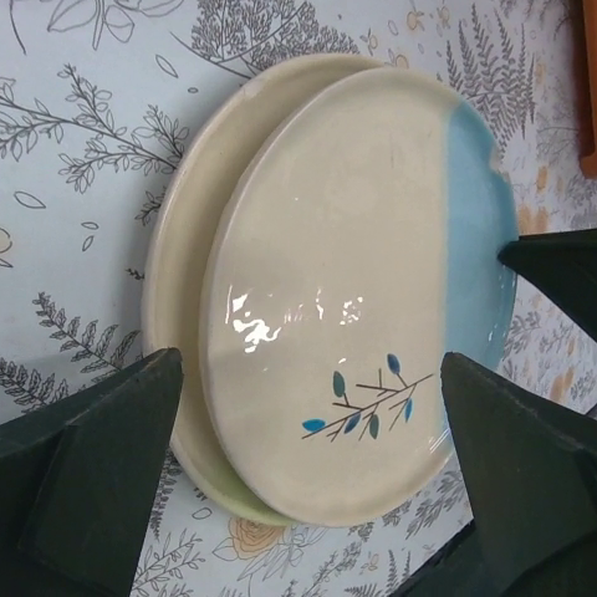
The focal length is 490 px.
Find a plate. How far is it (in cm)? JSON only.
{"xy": [367, 223], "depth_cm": 21.1}
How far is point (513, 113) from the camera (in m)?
0.344
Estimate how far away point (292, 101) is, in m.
0.181
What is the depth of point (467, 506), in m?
0.392
